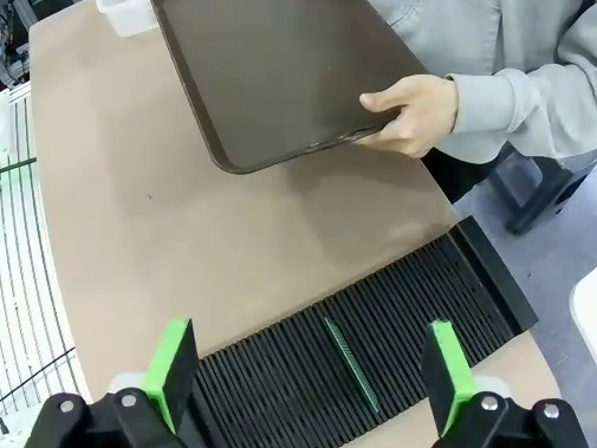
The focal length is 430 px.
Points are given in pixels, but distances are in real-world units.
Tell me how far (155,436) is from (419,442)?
20.19 inches

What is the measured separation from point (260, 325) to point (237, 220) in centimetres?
15.9

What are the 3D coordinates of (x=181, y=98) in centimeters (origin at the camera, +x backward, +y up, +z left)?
(-71.2, 22.1, 20.8)

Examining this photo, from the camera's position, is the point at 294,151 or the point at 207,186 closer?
the point at 294,151

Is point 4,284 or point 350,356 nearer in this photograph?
point 350,356

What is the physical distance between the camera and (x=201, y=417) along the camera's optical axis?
0.487 m

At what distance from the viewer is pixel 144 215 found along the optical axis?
624mm

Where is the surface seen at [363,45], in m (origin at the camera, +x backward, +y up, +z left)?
(-0.542, 0.244, -0.089)

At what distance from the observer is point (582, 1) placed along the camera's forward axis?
0.399 meters

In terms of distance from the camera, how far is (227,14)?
56.1 centimetres

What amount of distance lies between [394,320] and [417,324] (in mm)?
33

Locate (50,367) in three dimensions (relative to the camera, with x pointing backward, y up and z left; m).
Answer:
(-0.656, -0.264, 0.453)

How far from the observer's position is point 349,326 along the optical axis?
0.539 meters

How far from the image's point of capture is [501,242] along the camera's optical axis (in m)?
1.495

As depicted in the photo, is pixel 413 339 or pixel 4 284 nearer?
pixel 413 339

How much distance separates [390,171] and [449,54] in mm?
204

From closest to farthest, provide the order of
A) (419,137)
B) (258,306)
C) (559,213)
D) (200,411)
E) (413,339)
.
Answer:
(419,137) → (200,411) → (413,339) → (258,306) → (559,213)

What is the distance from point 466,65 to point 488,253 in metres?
0.267

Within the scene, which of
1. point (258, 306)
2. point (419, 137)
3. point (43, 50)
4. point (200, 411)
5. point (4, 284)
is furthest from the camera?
point (43, 50)

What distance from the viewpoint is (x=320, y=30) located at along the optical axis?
1.811 ft

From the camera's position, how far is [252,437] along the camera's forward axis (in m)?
0.483

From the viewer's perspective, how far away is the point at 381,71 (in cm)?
52.4

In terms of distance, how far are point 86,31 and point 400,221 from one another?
30.49 inches
